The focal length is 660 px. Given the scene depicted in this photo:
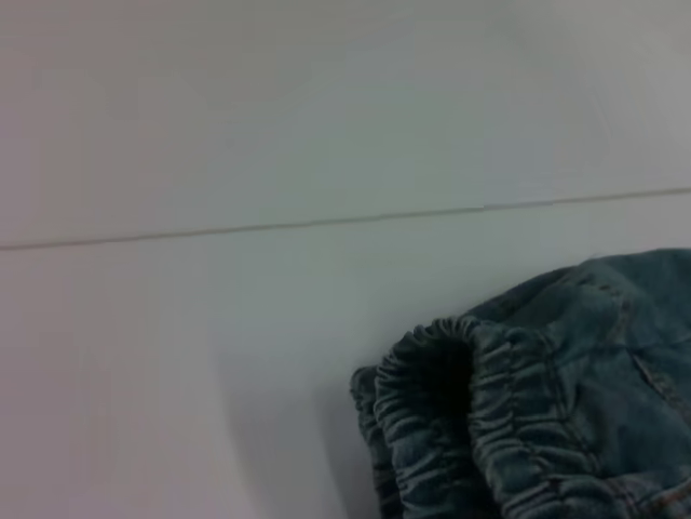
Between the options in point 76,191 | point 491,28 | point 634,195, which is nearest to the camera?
point 76,191

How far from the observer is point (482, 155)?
437 mm

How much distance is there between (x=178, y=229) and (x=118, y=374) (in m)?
0.094

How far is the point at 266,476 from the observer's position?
25.3cm

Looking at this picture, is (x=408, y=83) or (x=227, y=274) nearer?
(x=227, y=274)

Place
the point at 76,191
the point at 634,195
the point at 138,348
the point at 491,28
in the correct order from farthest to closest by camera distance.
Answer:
the point at 491,28 → the point at 634,195 → the point at 76,191 → the point at 138,348

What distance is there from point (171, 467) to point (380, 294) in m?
0.132

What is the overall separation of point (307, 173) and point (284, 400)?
0.161 meters

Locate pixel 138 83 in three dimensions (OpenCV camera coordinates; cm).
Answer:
(-13.1, -11.8, 43.7)

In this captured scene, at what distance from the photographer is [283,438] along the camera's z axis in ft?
0.871

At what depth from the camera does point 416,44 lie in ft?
1.780

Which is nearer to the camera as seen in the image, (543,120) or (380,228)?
(380,228)

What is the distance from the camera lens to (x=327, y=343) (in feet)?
0.993

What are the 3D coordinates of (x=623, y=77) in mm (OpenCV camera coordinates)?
(239, -156, 558)

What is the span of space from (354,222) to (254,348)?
0.107 meters

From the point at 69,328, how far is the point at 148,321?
33mm

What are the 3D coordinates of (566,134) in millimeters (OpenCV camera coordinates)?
(163, -92, 474)

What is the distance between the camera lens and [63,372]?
10.72 inches

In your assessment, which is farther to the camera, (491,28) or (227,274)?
(491,28)

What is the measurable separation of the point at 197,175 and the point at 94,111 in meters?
0.087

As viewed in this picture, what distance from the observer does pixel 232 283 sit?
321 mm

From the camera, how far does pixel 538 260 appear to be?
14.45 inches

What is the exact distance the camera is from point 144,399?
268mm
